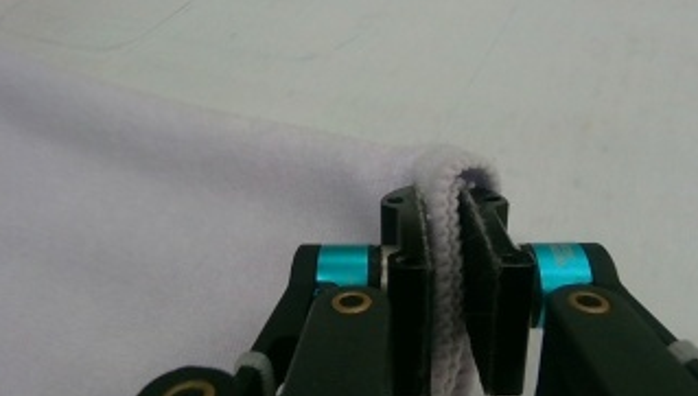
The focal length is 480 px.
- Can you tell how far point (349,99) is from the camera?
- 22 centimeters.
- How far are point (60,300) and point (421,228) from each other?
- 15 centimeters.
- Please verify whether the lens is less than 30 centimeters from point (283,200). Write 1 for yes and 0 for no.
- 1
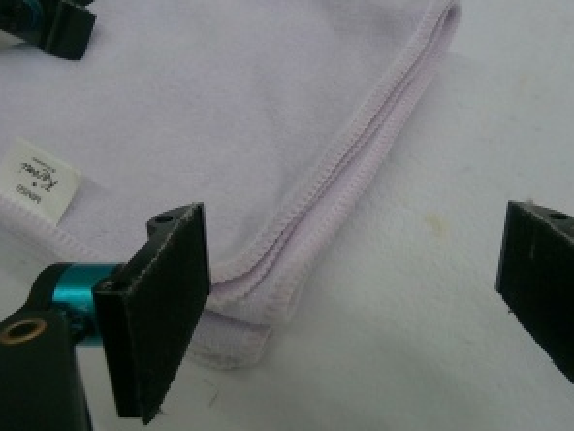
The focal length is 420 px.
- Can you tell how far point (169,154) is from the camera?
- 19 centimeters.
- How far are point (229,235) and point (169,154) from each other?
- 5 centimeters.
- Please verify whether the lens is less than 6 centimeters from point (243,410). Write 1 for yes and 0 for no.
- 0
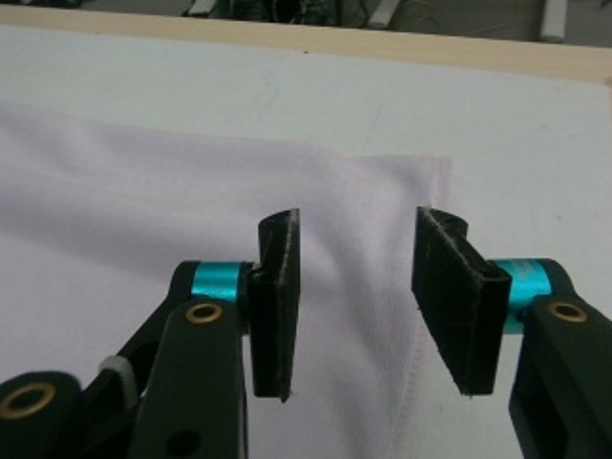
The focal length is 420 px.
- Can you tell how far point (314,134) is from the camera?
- 24 centimeters.
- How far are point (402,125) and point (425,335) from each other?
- 13 centimeters.
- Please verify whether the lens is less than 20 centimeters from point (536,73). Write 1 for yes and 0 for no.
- 0
